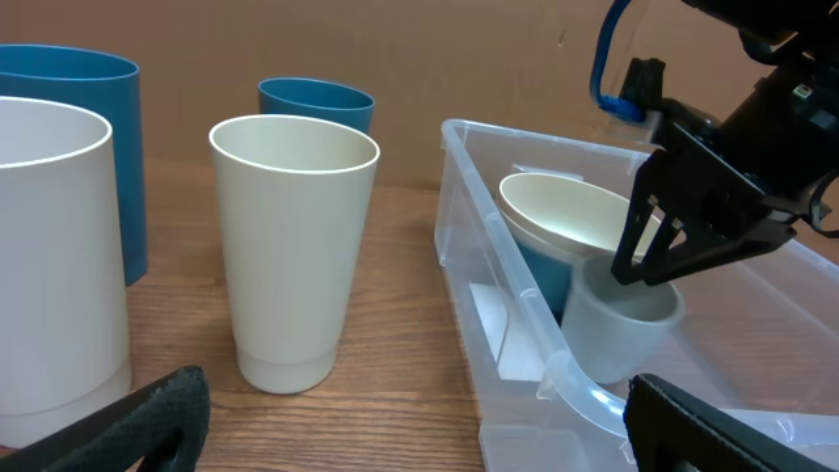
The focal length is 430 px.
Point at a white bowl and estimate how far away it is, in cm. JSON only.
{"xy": [560, 209], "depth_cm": 47.2}
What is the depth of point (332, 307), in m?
0.260
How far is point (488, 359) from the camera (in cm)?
28.2
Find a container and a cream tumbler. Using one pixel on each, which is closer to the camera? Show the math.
Container: pixel (750, 352), depth ≈ 35.7 cm
Cream tumbler: pixel (316, 205), depth ≈ 20.8 cm
Compare the depths: 20.8 < 35.7
Answer: cream tumbler
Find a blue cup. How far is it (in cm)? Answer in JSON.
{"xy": [92, 83], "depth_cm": 25.9}
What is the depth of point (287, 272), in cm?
22.8
